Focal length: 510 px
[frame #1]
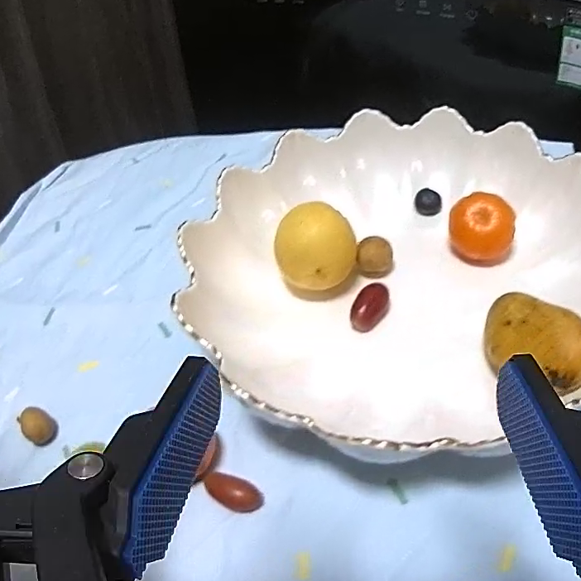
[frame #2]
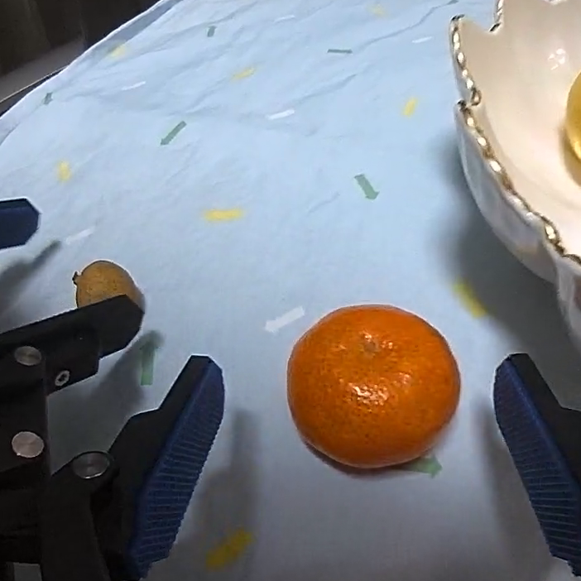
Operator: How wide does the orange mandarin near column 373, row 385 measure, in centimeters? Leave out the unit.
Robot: 4
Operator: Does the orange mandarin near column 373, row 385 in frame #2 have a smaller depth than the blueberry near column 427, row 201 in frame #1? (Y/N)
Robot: Y
